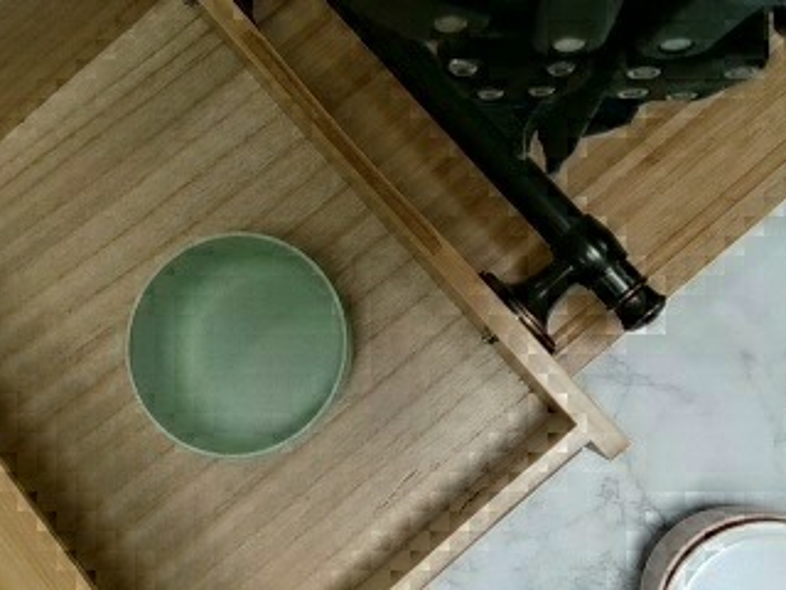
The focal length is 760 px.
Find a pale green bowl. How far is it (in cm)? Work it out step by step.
Position in the image: (239, 345)
Edges: (158, 424), (316, 265)
Apparent size = √((316 - 158)² + (424 - 265)²) = 224 px
Actual size ≈ 11.4 cm
Distance = focal length · actual size / apparent size = 760 · 11.4 / 224 = 38.7 cm
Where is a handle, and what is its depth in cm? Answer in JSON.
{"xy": [548, 215], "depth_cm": 36.1}
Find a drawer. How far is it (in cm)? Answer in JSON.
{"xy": [45, 183], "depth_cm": 45.1}
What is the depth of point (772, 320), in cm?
43.2
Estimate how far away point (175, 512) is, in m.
0.425
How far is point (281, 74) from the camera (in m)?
0.365
